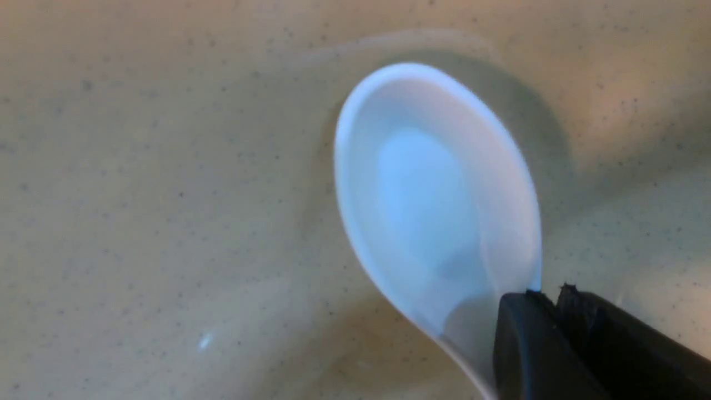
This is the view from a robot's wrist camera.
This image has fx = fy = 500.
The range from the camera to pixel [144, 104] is 126mm.
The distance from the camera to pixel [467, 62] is 124mm.
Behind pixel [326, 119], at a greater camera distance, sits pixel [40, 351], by 25mm.
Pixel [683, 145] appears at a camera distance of 134mm.
